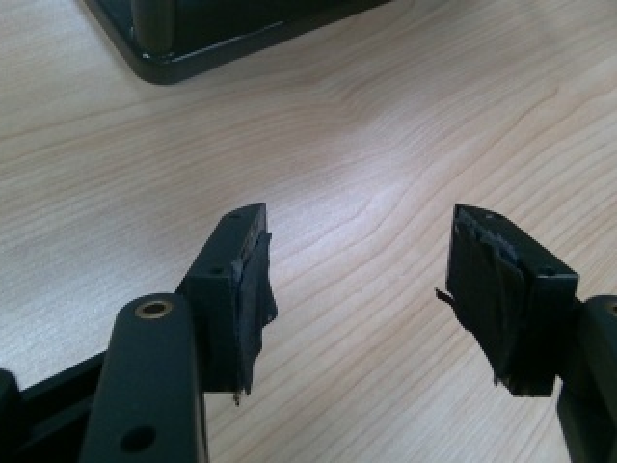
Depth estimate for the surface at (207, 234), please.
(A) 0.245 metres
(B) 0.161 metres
B
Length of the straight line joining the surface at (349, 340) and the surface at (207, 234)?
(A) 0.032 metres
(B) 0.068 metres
B
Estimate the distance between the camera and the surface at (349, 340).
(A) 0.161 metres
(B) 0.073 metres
A
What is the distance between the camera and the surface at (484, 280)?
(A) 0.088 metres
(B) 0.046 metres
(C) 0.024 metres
A
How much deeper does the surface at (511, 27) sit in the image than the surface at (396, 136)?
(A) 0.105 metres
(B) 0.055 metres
B
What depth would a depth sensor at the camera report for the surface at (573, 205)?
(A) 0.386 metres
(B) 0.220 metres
B
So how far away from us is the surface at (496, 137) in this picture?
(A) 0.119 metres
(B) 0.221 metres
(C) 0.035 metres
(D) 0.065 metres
B
